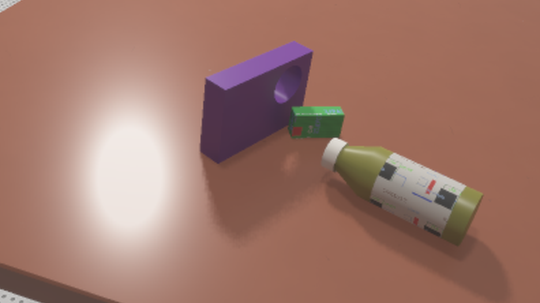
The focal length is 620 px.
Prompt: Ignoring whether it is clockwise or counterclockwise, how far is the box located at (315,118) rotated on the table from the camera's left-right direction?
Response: 12 deg

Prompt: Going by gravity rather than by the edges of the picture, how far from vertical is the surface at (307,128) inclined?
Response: 0 deg

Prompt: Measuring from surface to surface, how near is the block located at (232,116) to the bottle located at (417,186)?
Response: 7 cm

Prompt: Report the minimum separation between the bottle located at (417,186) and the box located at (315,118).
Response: 4 cm

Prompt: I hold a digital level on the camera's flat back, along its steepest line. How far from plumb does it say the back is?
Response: 37 deg

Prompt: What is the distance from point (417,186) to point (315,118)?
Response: 14 cm

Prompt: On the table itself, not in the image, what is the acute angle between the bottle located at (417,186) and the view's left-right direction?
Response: 33 deg

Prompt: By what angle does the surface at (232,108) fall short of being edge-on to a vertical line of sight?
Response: 0 deg

